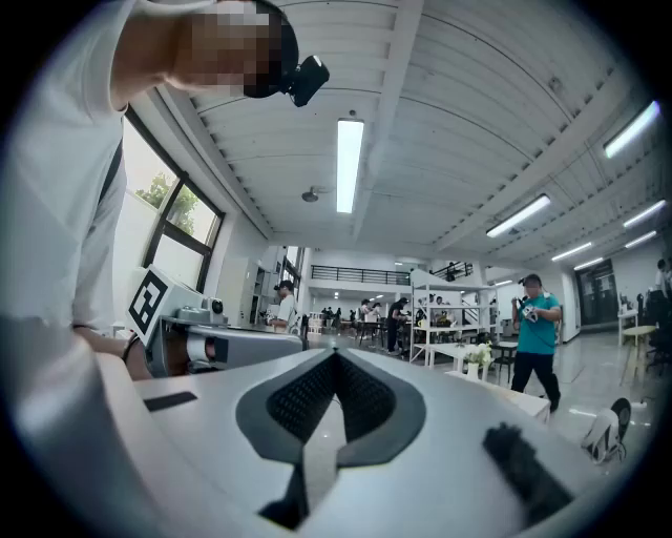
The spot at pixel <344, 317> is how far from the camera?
Maybe 206.3 in.

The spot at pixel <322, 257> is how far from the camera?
Maybe 213.4 in.

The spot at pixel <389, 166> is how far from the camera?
Maybe 66.0 in.

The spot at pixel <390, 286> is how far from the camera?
Maybe 203.3 in.

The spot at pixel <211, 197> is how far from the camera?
Maybe 72.4 in.

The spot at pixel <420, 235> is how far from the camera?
Maybe 125.2 in.

